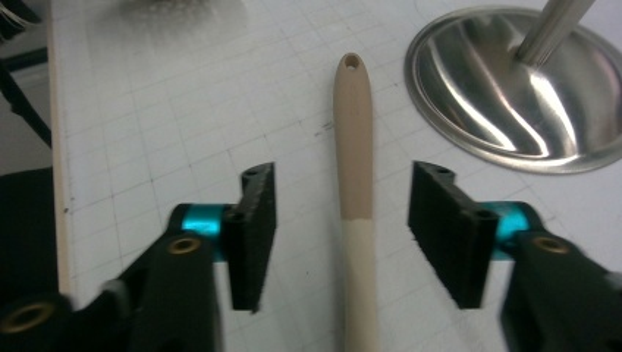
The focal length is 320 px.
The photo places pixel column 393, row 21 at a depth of 9.7 in.
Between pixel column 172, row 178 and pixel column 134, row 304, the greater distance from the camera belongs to pixel column 172, row 178.
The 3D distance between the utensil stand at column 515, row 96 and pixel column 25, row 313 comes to 9.3 in.
